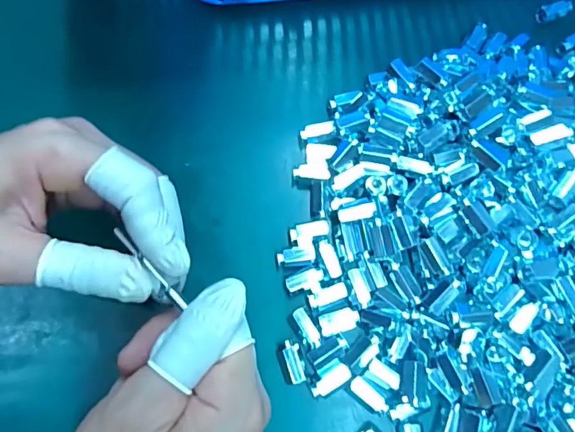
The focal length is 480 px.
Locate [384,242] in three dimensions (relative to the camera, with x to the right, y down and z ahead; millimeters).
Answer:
(54, 15, 266)

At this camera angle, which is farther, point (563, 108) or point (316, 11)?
point (316, 11)

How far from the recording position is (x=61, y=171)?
189 mm

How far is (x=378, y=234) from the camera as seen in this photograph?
10.46 inches

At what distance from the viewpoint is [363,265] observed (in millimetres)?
262

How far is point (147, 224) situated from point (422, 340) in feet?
0.505

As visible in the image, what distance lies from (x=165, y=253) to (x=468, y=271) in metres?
0.158

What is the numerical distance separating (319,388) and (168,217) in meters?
0.118

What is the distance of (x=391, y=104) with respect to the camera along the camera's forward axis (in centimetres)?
27.6

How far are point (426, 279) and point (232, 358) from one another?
120 mm

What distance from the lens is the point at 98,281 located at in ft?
0.651

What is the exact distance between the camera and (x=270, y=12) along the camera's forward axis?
12.53 inches

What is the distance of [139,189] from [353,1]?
212mm

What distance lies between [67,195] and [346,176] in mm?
144

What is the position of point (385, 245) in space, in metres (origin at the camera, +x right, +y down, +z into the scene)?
(0.055, 0.016, 0.266)

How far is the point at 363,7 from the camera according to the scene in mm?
317

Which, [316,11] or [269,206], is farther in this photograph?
[316,11]

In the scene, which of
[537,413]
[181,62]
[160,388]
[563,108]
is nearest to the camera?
[160,388]

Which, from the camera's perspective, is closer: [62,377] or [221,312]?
[221,312]

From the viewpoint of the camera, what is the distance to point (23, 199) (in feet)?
0.636

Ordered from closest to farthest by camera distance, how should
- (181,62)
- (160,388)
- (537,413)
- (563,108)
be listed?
(160,388)
(537,413)
(563,108)
(181,62)

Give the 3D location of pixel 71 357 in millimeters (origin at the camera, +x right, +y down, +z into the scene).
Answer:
(-125, 81, 285)

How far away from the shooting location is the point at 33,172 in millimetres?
188
